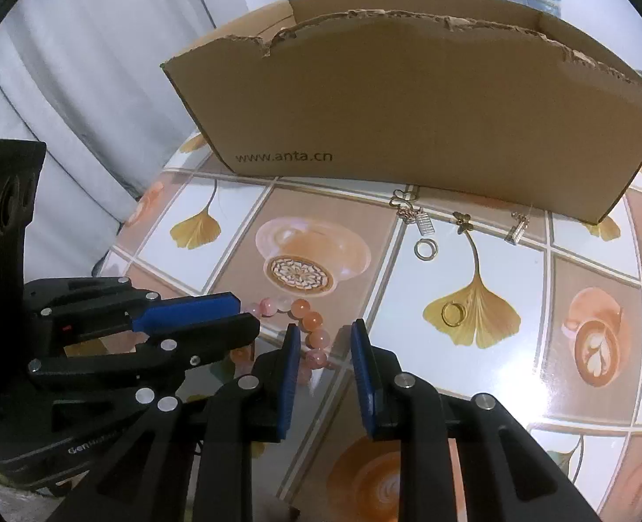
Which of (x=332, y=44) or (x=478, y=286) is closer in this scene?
(x=332, y=44)

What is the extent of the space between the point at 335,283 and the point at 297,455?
0.295ft

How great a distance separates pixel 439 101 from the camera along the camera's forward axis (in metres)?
0.101

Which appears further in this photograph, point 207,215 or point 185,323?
point 207,215

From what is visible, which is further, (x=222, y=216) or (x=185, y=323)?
(x=222, y=216)

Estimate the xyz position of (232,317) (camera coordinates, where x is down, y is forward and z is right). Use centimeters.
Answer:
(2.6, 11.9, -4.1)

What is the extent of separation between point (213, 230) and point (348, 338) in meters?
0.122

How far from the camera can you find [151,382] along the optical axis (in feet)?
0.244

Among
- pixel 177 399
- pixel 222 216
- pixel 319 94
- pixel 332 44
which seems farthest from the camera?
pixel 222 216

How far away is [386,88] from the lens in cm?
10.5

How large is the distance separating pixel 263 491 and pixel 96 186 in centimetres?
125.4

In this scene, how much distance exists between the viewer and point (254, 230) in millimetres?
173

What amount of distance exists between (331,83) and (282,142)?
5.8 cm

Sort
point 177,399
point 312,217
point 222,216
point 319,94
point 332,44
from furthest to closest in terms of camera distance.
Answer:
point 222,216
point 312,217
point 319,94
point 332,44
point 177,399

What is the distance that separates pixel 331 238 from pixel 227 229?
0.075 metres

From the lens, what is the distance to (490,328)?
110mm

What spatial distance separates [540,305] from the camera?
0.351 ft

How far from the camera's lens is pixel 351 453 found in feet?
0.321

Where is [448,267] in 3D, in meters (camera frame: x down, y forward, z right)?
(0.003, 0.131, 0.067)

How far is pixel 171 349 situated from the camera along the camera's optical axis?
8.6 cm

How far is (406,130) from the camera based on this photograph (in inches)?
4.87

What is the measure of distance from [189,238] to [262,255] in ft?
0.222

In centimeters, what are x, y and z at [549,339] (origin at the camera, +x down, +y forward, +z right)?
(4.0, 9.7, 11.8)
